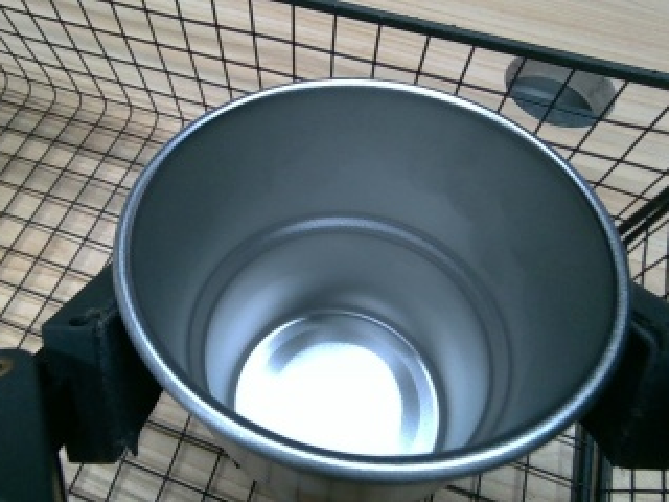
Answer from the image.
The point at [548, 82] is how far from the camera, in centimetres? 21.6 centimetres
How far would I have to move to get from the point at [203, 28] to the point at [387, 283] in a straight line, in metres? 0.182 metres
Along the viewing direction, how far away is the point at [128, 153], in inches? 7.5 inches
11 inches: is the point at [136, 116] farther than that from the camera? no
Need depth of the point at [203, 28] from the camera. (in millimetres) 225 millimetres
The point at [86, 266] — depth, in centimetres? 16.5 centimetres
